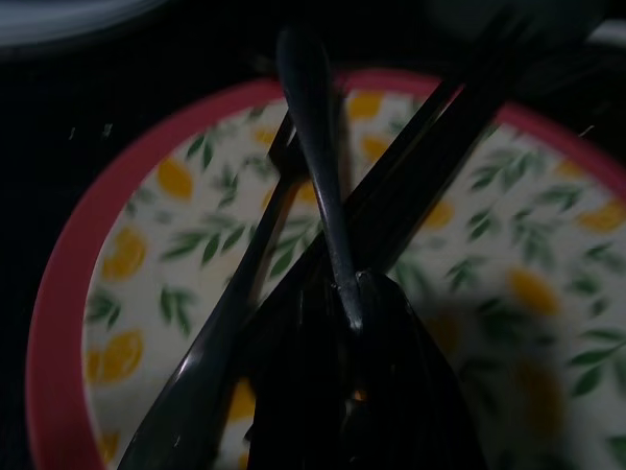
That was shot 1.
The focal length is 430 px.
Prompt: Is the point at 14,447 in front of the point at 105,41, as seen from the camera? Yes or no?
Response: Yes.

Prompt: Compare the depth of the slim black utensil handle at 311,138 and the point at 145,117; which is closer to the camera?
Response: slim black utensil handle at 311,138

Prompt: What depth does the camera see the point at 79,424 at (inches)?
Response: 4.4

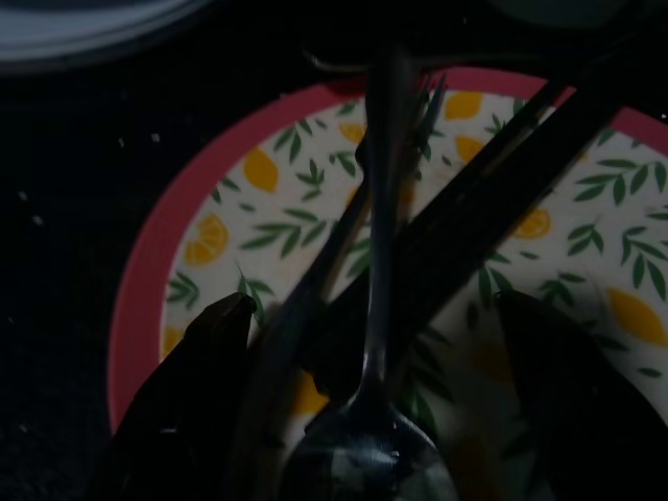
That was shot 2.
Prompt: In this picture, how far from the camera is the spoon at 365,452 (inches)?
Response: 3.5

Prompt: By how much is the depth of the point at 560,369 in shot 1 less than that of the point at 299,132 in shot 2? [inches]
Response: 1.8

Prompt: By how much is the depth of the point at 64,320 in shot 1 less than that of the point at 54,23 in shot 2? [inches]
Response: 3.0

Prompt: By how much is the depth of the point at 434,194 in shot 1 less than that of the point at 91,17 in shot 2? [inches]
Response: 1.8

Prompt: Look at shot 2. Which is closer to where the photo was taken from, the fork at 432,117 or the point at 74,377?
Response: point at 74,377

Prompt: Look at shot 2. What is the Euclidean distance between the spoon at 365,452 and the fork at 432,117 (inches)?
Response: 5.3

